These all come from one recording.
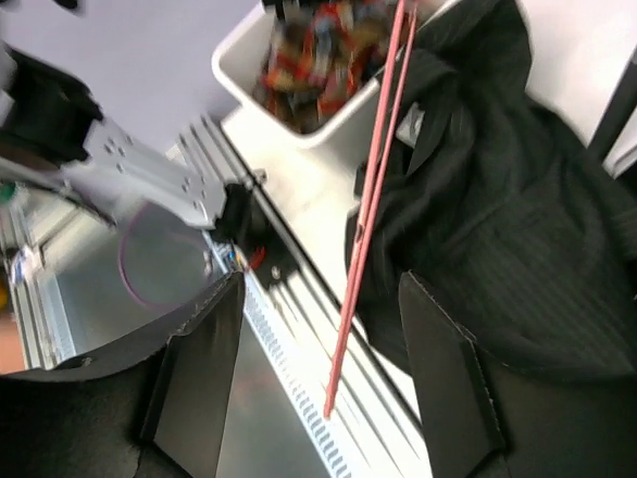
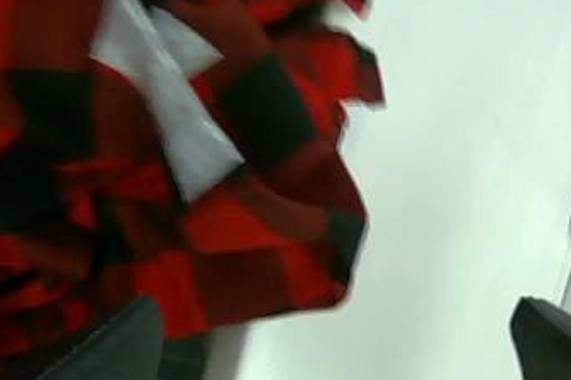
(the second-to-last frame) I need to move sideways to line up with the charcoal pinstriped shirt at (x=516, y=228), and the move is 231mm to the right.
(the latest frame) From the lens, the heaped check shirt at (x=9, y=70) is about 217mm away.
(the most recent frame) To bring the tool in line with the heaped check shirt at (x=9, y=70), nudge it left.
